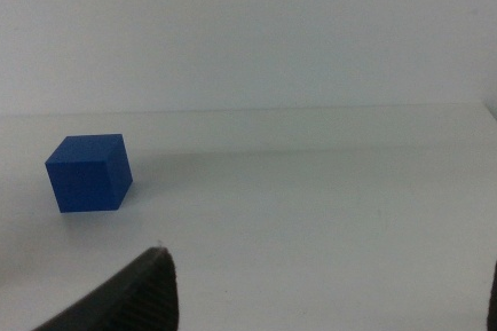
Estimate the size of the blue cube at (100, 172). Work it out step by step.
True span ≈ 6.8 cm
Edges: (49, 175), (130, 171)
Span in pixels = √((130 - 49)² + (175 - 171)²) = 81 px
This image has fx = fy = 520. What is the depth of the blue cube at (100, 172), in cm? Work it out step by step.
Depth = focal length × true span / span in pixels = 520 × 6.8 / 81 = 43.7 cm
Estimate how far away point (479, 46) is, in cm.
61.0
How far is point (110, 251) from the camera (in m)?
0.408
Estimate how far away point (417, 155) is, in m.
0.532
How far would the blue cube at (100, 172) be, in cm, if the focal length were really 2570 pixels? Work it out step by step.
Depth = focal length × true span / span in pixels = 2570 × 6.8 / 81 = 215.8 cm
